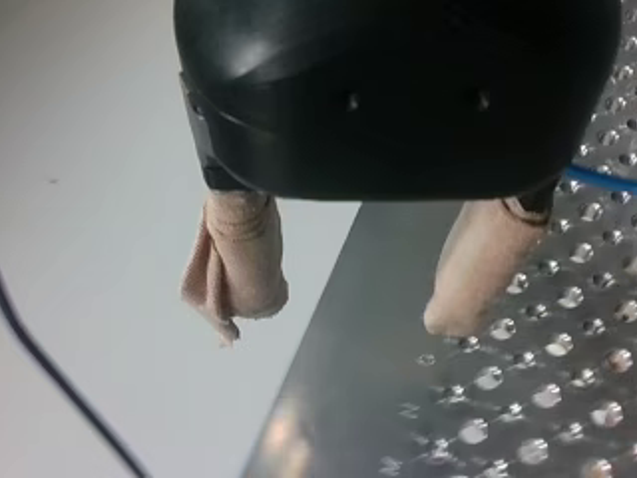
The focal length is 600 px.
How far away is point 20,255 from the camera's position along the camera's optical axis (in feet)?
0.946

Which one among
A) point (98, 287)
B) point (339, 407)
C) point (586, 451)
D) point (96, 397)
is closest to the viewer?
point (586, 451)

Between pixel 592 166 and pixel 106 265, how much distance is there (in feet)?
0.713

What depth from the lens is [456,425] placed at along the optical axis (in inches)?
8.25

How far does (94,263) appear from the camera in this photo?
278 millimetres

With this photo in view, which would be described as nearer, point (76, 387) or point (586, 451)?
point (586, 451)

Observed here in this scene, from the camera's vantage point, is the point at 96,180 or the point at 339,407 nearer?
the point at 339,407

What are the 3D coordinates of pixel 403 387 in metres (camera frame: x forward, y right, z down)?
(0.220, 0.031, 0.055)

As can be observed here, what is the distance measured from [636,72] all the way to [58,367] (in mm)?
286

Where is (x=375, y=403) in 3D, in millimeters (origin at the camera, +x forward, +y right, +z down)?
(219, 21, 60)

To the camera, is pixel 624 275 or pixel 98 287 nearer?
pixel 624 275

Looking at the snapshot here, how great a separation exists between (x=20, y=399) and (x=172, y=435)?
6.9 cm

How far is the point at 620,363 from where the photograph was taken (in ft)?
0.693

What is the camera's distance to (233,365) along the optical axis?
9.37 inches

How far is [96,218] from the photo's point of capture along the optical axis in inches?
11.52

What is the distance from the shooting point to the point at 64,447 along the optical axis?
0.758ft

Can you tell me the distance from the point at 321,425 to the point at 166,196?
0.451 feet

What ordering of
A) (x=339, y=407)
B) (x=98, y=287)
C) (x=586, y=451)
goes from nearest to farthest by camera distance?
(x=586, y=451)
(x=339, y=407)
(x=98, y=287)

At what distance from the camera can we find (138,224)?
28.6 cm

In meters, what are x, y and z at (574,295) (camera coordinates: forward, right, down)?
(0.228, 0.097, 0.022)

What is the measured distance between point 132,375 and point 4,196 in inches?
5.23

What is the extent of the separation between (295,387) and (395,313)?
0.048 meters

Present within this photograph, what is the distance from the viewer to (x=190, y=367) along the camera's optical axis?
241 mm
